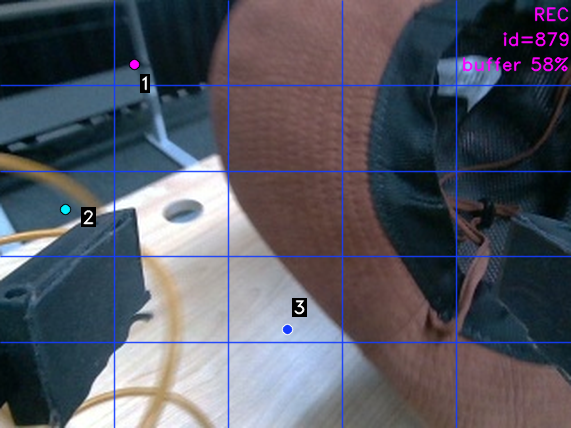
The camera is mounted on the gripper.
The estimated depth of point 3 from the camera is thirty-six centimetres.
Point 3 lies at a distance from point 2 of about one hundred forty-six centimetres.
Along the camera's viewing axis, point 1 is one hundred sixty-eight centimetres out.
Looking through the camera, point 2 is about one hundred fifty-two centimetres away.
